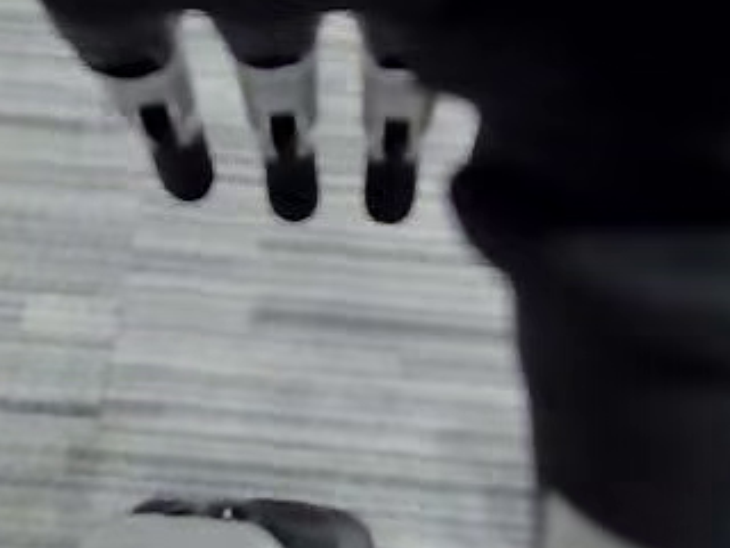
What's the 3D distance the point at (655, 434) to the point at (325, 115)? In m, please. Approximately 0.582 m.
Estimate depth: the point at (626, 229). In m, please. Approximately 0.071 m.
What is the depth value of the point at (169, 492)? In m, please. Approximately 0.504 m.
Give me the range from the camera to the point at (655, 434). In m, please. Approximately 0.083 m.
